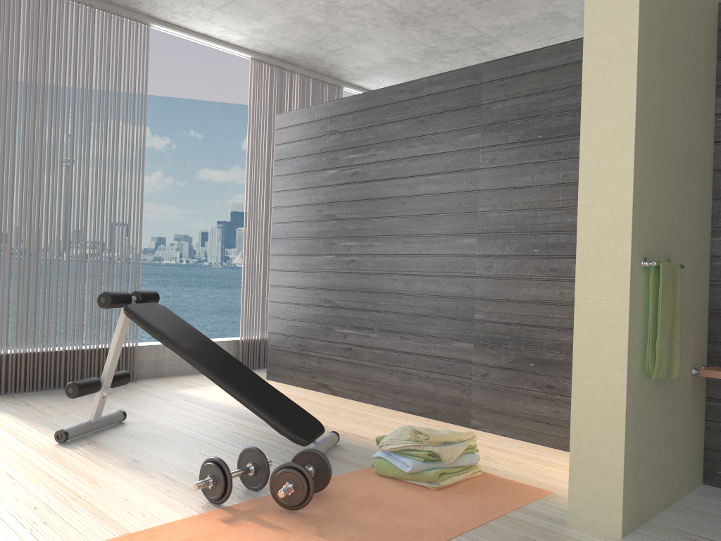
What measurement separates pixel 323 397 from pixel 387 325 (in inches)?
29.1

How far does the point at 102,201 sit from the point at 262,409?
8.10ft

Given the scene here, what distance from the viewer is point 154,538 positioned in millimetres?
2017

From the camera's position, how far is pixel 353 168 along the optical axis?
4.40 meters

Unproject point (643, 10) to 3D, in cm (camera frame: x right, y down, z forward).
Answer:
(99, -91, 219)

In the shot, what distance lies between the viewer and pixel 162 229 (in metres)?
32.7

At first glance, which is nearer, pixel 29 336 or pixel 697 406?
pixel 697 406

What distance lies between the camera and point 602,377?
221 centimetres

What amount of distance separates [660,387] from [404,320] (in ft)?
6.11

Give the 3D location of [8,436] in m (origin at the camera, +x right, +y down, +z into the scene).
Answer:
(-1.77, 0.83, 3.14)

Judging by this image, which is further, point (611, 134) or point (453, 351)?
point (453, 351)

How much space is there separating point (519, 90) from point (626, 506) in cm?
224

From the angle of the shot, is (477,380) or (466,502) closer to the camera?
(466,502)

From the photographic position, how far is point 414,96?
13.2ft

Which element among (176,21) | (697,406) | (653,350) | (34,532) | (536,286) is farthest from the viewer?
(176,21)

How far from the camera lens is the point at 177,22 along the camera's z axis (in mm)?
4806

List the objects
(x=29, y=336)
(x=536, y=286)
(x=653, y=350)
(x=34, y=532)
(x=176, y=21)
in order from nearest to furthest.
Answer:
(x=34, y=532)
(x=653, y=350)
(x=536, y=286)
(x=29, y=336)
(x=176, y=21)

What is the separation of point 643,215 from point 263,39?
12.4 ft

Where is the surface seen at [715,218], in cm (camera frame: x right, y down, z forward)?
(157, -23, 277)

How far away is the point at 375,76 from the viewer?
19.5ft

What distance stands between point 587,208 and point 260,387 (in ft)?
5.75

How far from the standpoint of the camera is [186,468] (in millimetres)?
2746

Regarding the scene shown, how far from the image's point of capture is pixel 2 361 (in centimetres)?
410
